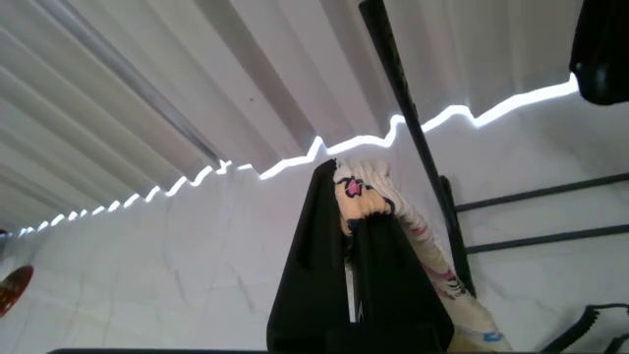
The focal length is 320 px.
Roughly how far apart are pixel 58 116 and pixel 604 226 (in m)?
2.027

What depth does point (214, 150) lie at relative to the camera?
1.594m

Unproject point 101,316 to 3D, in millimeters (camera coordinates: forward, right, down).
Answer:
(1443, -976, 624)

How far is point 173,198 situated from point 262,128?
0.710 metres

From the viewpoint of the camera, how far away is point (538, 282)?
78.2 centimetres

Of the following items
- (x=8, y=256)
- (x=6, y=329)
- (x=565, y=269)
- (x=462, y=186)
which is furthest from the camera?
(x=8, y=256)

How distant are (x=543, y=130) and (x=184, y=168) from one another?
1.569m

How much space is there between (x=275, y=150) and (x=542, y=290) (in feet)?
3.439

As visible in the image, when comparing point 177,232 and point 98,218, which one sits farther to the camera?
point 98,218

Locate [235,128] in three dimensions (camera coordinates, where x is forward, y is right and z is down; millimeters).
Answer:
(1349, -333, -222)

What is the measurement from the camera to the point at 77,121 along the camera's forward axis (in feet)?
4.714

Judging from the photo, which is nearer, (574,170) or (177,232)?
(574,170)

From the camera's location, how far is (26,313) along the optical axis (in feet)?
5.708

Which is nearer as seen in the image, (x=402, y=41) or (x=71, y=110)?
(x=402, y=41)

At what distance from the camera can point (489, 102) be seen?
43.72 inches

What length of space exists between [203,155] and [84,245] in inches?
37.56

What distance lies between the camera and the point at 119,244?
1666mm

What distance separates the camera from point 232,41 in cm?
103.9

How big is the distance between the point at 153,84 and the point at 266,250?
0.793m

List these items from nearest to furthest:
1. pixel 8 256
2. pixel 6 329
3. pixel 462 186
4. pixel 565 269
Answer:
pixel 565 269 → pixel 462 186 → pixel 6 329 → pixel 8 256

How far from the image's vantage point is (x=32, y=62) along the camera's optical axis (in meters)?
1.217

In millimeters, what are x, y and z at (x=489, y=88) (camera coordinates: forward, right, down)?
(1084, 606, -319)

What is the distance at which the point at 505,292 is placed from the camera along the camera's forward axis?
31.61 inches
